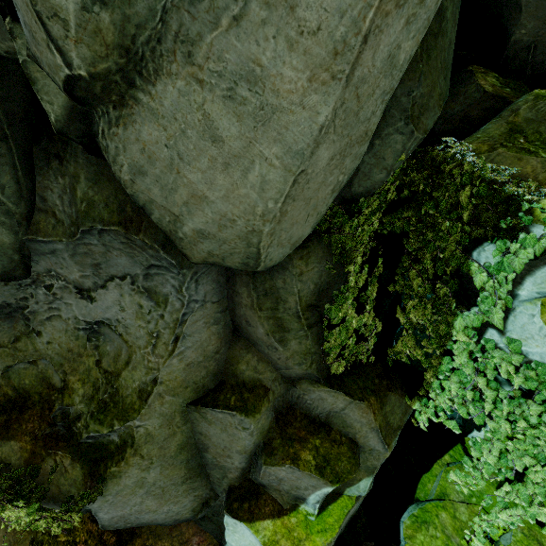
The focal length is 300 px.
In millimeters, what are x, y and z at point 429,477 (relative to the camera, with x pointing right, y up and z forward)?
(4915, -6417, 9567)

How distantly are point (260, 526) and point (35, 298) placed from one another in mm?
5242

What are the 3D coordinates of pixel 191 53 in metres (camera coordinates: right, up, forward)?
(-0.61, 1.65, 2.25)

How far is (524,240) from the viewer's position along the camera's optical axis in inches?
142

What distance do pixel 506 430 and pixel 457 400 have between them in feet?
2.06

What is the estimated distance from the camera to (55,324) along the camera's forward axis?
474cm

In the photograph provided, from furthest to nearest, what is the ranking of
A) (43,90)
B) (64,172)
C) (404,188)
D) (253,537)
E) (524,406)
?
(253,537), (404,188), (524,406), (64,172), (43,90)

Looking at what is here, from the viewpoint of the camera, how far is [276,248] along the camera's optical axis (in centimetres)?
377

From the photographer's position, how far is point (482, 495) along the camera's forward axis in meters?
9.34

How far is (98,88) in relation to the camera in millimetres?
2337

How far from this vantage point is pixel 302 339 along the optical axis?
16.1 feet

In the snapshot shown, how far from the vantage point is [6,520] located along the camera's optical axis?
4909mm

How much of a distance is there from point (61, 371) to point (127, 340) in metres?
1.24

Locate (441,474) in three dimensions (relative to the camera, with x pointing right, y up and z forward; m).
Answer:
(5.34, -6.37, 9.63)

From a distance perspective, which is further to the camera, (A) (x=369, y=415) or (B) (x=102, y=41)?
(A) (x=369, y=415)

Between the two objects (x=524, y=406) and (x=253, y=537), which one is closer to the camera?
(x=524, y=406)

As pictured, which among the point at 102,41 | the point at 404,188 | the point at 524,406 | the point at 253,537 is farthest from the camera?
the point at 253,537

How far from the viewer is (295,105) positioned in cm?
241

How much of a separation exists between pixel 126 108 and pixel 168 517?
687 centimetres

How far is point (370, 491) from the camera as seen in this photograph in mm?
9047

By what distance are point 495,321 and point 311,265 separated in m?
2.53

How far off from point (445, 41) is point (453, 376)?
188 inches

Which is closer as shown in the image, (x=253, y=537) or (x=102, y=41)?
(x=102, y=41)
